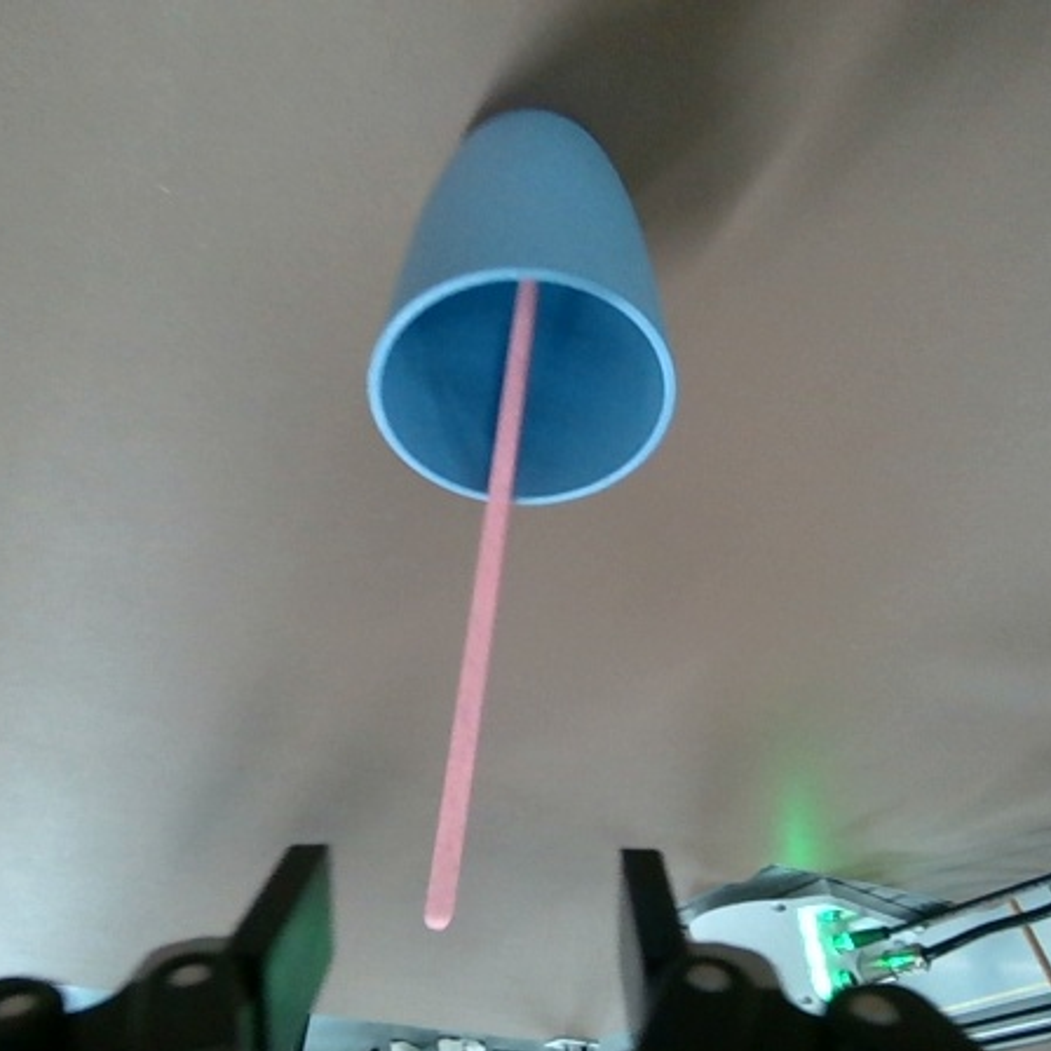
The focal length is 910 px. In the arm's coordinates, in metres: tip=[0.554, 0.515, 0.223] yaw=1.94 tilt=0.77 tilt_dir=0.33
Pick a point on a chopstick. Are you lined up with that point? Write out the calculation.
Chopstick: pixel (482, 615)
Spot straight below the gripper: (510, 417)
Gap right in the image ≈ -0.007 m
Gap up in the image ≈ -0.031 m
Image right, in the arm's axes = (cos(yaw), sin(yaw)) = (cos(1.94), sin(1.94)) = (-0.361, 0.933)
Image up, in the arm's axes = (-sin(yaw), cos(yaw)) = (-0.933, -0.361)
Move = gap right × image right + gap up × image up = -0.007 × (-0.361, 0.933) + (-0.031) × (-0.933, -0.361) = (0.031, 0.005) m
New position = tip + move = (0.554, 0.515) + (0.031, 0.005) = (0.585, 0.520) m
Length of the move = √(0.031² + 0.005²) = 0.031 m
Lined up (within 0.02 m)? 0.031 ≥ 0.02, so no
